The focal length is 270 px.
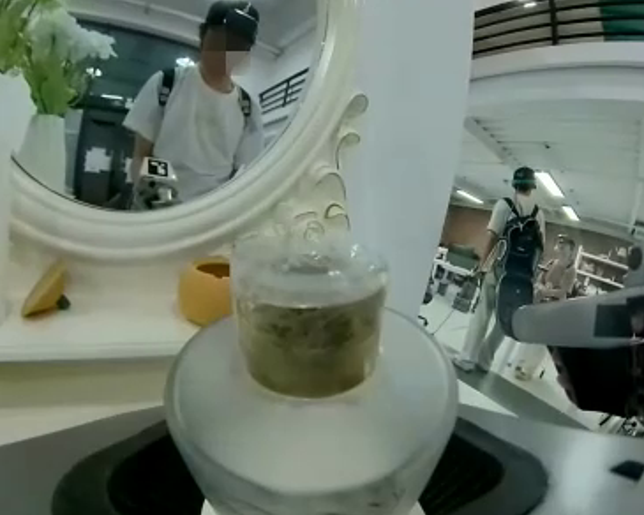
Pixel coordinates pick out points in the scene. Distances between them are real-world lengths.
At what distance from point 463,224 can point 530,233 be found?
10.995 ft

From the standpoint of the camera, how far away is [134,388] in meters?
0.230

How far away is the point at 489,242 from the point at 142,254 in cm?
213.3

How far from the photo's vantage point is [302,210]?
36.7cm

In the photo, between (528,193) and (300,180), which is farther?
(528,193)

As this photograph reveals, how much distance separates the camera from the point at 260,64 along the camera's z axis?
32.6 cm

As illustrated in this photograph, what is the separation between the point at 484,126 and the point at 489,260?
218.9 centimetres

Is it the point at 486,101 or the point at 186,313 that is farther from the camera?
the point at 486,101

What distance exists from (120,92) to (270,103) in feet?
0.674

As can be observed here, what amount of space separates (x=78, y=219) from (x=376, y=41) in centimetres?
53.2

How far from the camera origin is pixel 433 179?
0.584 meters

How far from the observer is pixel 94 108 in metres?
0.260

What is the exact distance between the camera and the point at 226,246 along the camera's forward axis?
0.319 metres

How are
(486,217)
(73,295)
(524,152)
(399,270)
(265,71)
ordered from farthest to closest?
(486,217) > (524,152) > (399,270) > (265,71) > (73,295)

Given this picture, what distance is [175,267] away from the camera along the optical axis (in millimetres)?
285

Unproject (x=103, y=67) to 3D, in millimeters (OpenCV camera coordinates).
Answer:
(-288, -261, 249)

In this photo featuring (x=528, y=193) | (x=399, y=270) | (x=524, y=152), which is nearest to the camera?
(x=399, y=270)

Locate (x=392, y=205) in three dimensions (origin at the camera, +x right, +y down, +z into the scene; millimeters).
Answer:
(143, -106, 529)

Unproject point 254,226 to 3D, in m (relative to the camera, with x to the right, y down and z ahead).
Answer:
(-0.087, -0.041, 0.337)

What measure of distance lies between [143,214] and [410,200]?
1.616ft

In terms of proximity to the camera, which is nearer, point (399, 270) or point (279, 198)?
point (279, 198)

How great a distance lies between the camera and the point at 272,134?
0.330 m

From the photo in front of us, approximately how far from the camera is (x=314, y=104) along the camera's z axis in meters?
0.327
